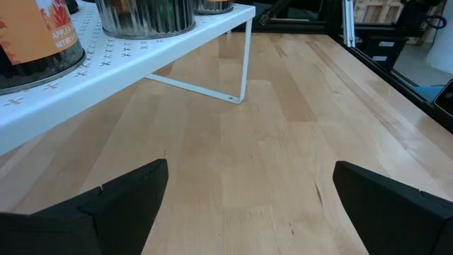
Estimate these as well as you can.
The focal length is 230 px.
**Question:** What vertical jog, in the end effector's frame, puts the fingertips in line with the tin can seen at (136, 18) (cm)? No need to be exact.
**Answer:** It's 7 cm up.

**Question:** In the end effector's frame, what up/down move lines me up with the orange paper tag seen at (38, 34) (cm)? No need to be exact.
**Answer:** It's 6 cm up in the gripper's frame.

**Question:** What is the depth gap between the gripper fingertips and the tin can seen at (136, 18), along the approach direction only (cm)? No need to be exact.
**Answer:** Around 8 cm forward.

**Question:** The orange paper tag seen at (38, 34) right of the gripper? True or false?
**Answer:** false

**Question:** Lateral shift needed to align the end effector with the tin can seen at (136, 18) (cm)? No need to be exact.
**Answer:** 8 cm left, approximately.

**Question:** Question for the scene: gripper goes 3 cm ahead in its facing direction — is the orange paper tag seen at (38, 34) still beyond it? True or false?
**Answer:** false

